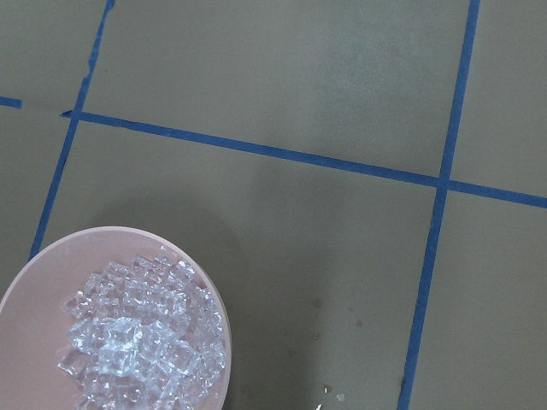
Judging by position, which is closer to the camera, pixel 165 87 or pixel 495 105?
pixel 495 105

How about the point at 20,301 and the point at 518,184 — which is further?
the point at 518,184

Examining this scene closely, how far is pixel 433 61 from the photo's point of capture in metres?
0.412

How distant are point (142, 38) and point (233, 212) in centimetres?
23.3

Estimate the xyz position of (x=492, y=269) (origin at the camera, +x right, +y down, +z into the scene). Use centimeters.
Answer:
(20.8, 6.3, 37.6)

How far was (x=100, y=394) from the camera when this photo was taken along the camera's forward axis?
1.188 feet

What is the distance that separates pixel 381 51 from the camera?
1.379 ft

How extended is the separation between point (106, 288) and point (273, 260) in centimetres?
16.4

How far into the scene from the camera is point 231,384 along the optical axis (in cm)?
38.7

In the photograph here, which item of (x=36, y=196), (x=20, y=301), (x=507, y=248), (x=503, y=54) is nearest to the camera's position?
(x=20, y=301)

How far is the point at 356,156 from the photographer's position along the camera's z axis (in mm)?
407

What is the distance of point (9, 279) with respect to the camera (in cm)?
42.9

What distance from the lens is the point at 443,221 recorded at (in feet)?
1.271

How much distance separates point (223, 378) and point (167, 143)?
0.251 meters

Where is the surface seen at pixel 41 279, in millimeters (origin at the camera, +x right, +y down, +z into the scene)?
(-204, 67, 345)

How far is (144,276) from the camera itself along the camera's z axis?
0.378 meters

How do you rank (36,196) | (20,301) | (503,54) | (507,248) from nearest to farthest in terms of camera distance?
(20,301) < (507,248) < (503,54) < (36,196)

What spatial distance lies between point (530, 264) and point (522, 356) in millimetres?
85

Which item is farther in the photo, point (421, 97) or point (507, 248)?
point (421, 97)

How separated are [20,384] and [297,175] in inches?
12.45

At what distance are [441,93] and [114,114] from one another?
355mm

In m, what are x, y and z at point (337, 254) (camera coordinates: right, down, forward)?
(0.062, 0.051, 0.394)

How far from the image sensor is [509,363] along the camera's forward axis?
36.2 centimetres
